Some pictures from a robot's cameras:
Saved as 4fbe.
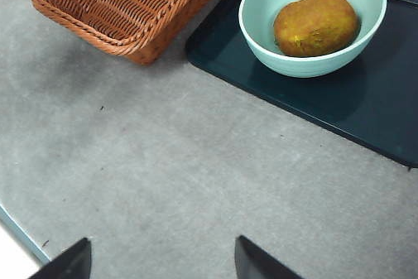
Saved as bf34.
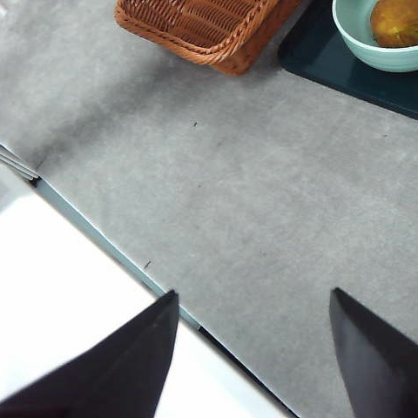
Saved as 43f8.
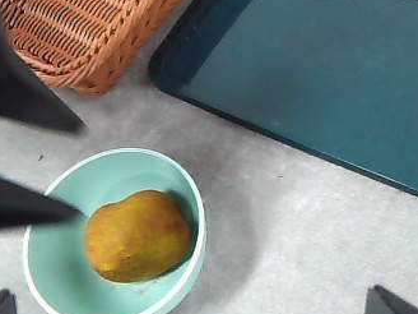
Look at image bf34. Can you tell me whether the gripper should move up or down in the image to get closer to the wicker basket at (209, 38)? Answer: Up.
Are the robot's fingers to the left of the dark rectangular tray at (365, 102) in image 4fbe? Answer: Yes.
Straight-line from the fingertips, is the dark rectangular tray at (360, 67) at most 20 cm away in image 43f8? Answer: No.
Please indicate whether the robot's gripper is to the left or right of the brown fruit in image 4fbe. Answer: Left.
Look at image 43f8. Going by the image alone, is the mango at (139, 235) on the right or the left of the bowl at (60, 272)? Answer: Right.
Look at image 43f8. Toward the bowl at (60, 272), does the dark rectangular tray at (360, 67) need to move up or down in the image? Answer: Down.
